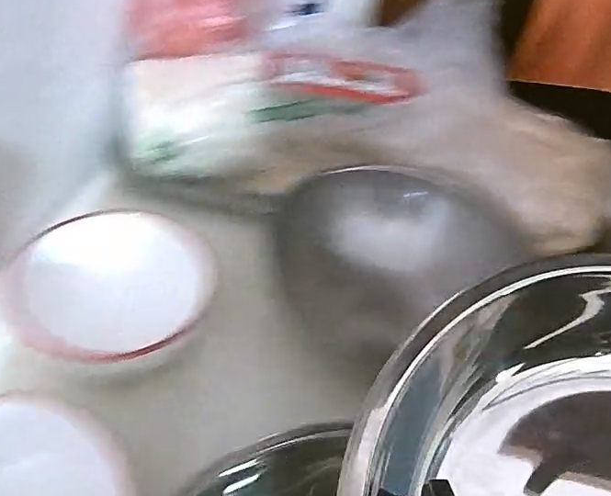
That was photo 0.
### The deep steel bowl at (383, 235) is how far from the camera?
~33.1 cm

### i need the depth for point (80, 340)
~29.8 cm

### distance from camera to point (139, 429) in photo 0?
~26.8 cm

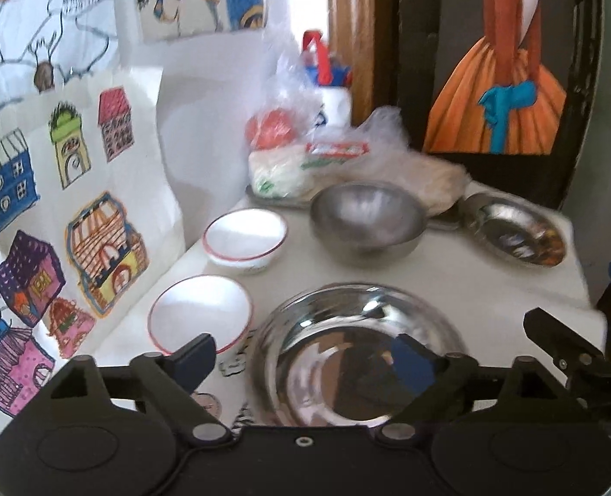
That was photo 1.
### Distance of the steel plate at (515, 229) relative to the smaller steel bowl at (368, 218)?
~22.7 cm

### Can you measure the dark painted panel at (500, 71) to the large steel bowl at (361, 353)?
~87.4 cm

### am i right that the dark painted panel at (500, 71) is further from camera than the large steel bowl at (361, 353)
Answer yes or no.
Yes

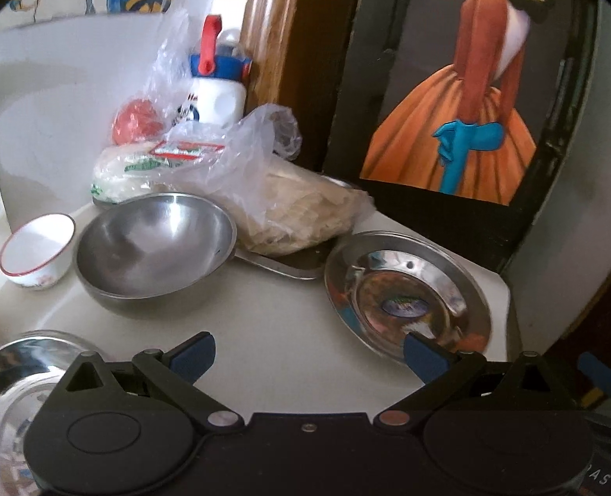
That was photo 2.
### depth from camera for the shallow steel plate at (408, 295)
~25.7 cm

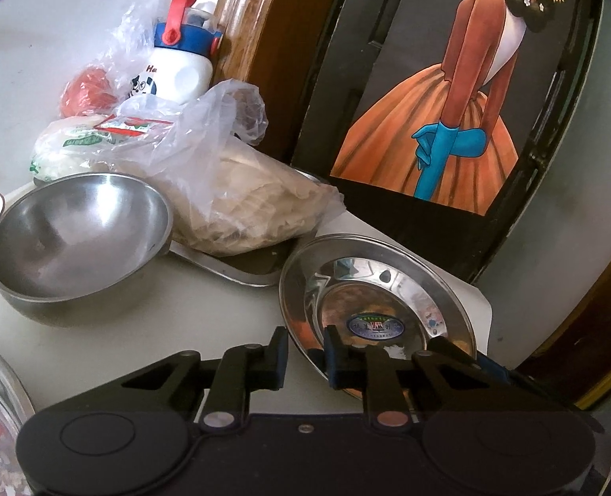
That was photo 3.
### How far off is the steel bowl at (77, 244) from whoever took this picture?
~15.3 cm

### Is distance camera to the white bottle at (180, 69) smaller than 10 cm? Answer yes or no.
No

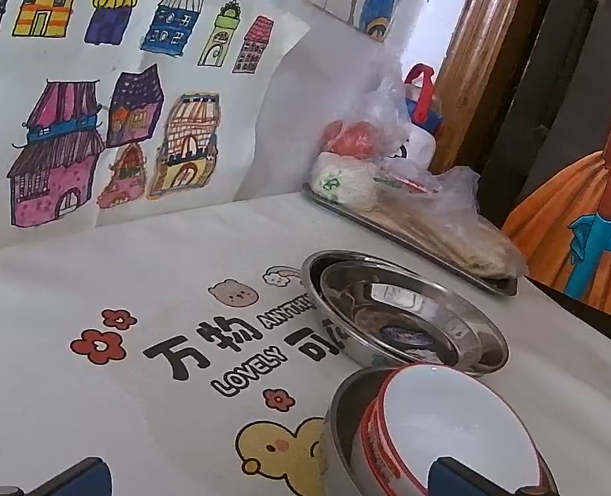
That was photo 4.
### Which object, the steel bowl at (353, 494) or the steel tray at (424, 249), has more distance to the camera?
The steel tray

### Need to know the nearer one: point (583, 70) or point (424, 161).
Point (424, 161)

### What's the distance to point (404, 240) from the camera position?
~59.5 cm

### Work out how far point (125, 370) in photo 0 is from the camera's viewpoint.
~29.0 cm

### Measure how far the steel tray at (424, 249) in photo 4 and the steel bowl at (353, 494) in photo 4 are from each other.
~44.7 cm

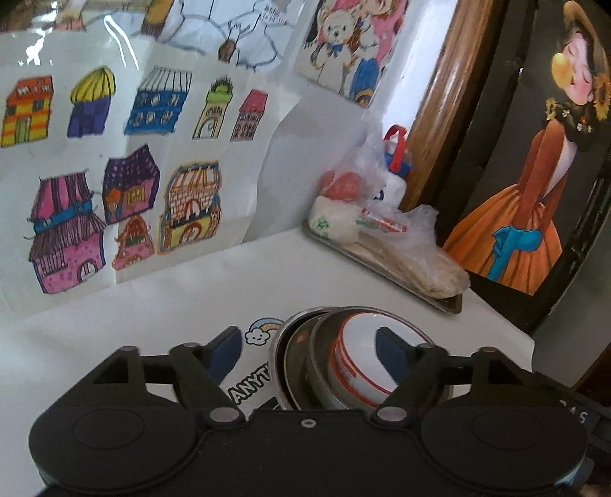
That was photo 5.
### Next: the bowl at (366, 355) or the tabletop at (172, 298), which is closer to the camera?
The bowl

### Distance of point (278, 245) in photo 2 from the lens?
~24.3 cm

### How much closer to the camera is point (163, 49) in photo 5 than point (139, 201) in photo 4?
25.8 cm

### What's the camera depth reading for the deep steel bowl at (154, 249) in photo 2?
~21.3 cm

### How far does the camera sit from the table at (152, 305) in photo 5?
~24.3 cm

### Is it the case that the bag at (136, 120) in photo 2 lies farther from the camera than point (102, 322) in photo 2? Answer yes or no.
Yes

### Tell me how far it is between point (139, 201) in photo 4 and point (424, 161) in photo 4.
~44.0 cm

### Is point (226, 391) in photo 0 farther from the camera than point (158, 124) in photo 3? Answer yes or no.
Yes

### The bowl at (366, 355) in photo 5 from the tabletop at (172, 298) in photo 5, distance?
~19.3 cm

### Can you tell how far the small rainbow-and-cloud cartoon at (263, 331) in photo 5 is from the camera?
~27.3 cm

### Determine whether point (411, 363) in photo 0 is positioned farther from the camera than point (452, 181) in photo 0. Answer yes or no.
No

